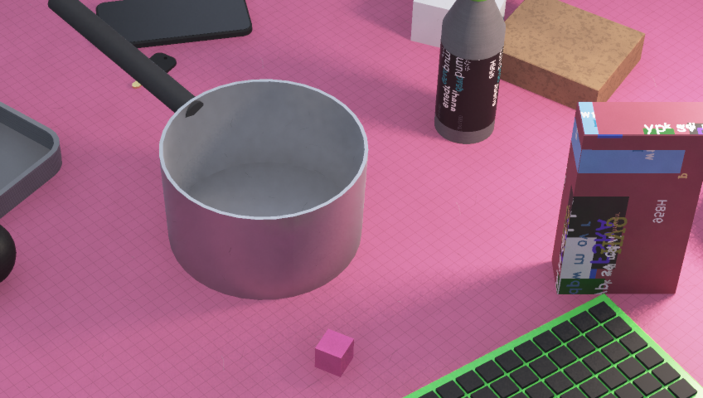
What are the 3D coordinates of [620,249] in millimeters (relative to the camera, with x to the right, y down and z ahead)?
(216, 41, 1283)

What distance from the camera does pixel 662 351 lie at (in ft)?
4.13

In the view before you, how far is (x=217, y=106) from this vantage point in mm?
1361

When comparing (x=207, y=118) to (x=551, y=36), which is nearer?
(x=207, y=118)

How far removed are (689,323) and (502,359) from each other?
0.550 ft

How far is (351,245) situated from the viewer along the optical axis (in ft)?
4.35

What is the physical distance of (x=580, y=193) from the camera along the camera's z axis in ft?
4.06

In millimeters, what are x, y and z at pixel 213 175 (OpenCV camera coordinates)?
(-121, -21, 1405)

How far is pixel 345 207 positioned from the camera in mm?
1276

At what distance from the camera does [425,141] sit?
1.45 m

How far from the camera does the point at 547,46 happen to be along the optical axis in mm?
1501

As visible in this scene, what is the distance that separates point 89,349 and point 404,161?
1.116ft

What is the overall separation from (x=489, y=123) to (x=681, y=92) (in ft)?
0.66

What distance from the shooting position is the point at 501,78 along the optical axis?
1.51 metres

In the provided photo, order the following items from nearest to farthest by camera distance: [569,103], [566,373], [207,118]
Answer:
[566,373], [207,118], [569,103]

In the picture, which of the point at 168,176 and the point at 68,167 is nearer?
the point at 168,176

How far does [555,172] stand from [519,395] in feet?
0.90
